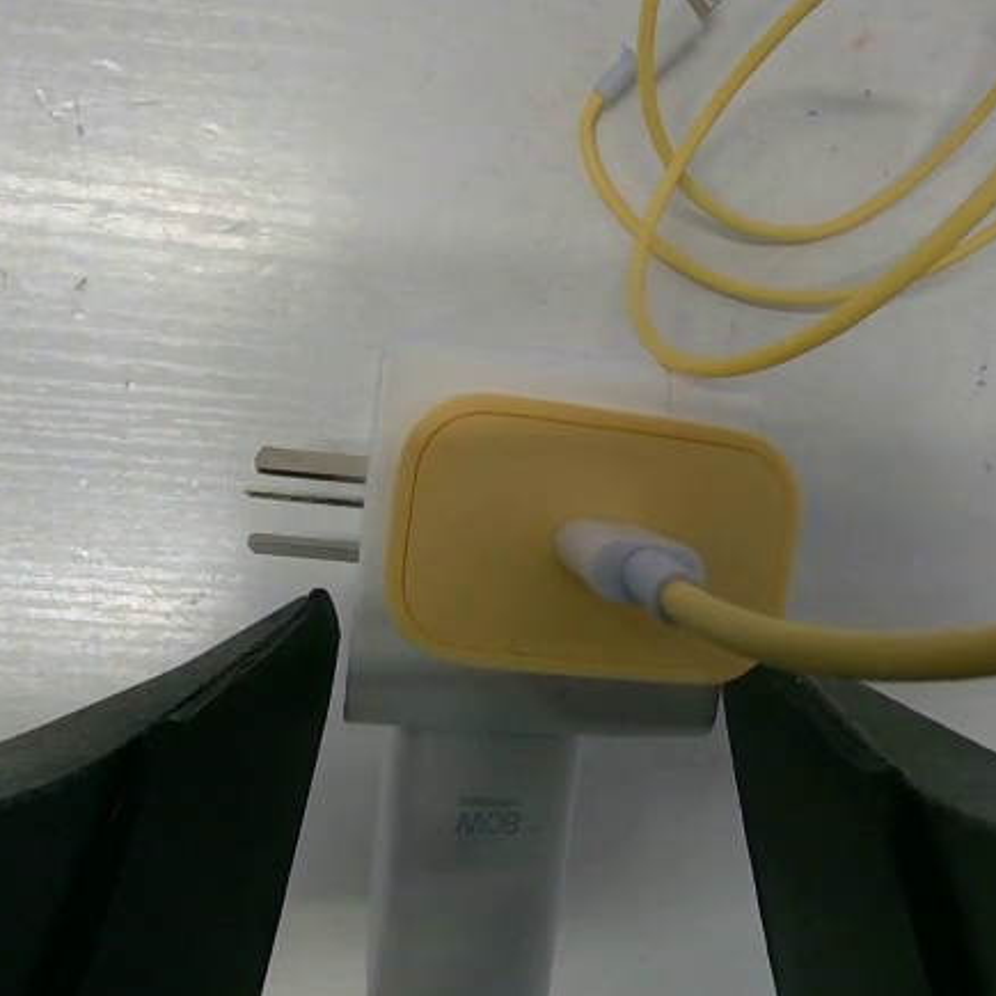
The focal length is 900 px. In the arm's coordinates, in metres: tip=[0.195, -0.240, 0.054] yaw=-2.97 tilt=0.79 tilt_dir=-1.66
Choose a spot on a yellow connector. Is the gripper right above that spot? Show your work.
Yellow connector: at (498, 470)
Spot straight below the gripper: (484, 572)
Gap right in the image ≈ -0.014 m
Gap up in the image ≈ 0.030 m
Image right, in the arm's axes = (cos(yaw), sin(yaw)) = (cos(-2.97), sin(-2.97)) = (-0.985, -0.171)
Image up, in the arm's axes = (-sin(yaw), cos(yaw)) = (0.171, -0.985)
Move = gap right × image right + gap up × image up = -0.014 × (-0.985, -0.171) + 0.030 × (0.171, -0.985) = (0.019, -0.027) m
New position = tip + move = (0.195, -0.240) + (0.019, -0.027) = (0.214, -0.267) m
Distance to move = √(0.019² + (-0.027)²) = 0.033 m
Lined up (within 0.02 m)? 0.033 ≥ 0.02, so no
